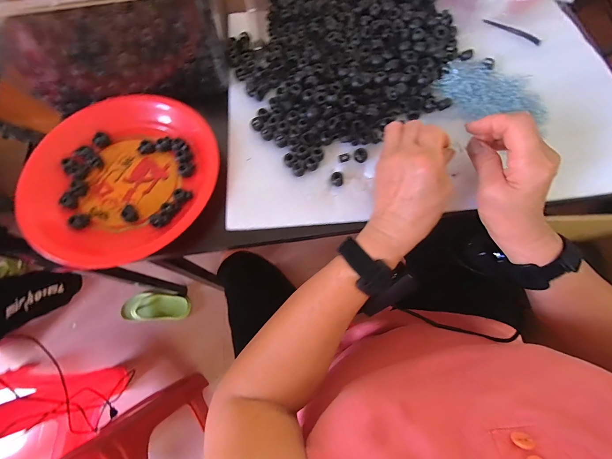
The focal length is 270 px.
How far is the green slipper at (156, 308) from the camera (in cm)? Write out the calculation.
Edge pixels: (121, 308), (191, 305)
Actual size parallel to the image plane ≈ 25.6 cm
Apparent size = √((191 − 121)² + (308 − 305)²) = 70 px
Depth = focal length × actual size / apparent size = 270 × 25.6 / 70 = 98.7 cm
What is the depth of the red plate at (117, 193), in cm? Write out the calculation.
Edge pixels: (18, 180), (217, 178)
Actual size parallel to the image plane ≈ 24.8 cm
Apparent size = √((217 − 18)² + (180 − 178)²) = 199 px
Depth = focal length × actual size / apparent size = 270 × 24.8 / 199 = 33.6 cm
